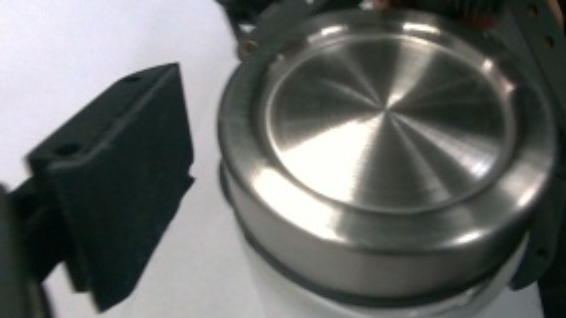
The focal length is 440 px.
Camera distance of the lid seen at [387, 121]?
[A] 93 mm [B] 184 mm
A
is the lid seen at [387, 121] thinner than 40 mm across
[A] No [B] Yes
A
